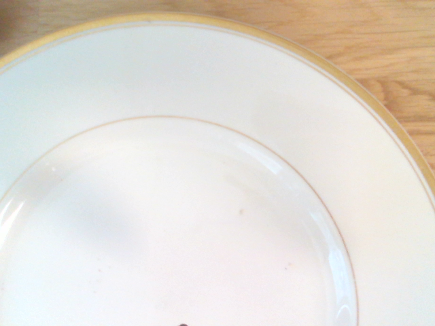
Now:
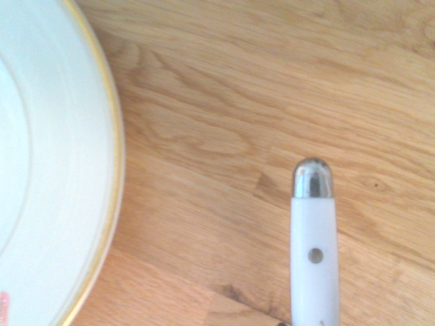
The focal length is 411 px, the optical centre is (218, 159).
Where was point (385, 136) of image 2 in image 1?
out of view
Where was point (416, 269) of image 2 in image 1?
out of view
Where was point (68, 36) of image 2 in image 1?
[344, 103]
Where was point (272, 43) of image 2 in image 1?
out of view
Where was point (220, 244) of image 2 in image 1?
out of view
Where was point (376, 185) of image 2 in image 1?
out of view
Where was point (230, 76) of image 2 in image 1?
out of view
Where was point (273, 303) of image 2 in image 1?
out of view
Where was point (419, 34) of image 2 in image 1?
out of view
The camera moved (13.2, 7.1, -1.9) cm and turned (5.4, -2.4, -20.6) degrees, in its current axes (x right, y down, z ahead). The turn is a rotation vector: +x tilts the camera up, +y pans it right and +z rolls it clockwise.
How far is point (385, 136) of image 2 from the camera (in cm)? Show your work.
Same point in image 1: out of view, so can't triangulate
Depth by eye ~ 20.8 cm
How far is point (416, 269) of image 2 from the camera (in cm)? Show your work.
Same point in image 1: out of view, so can't triangulate
Depth by eye ~ 20.1 cm
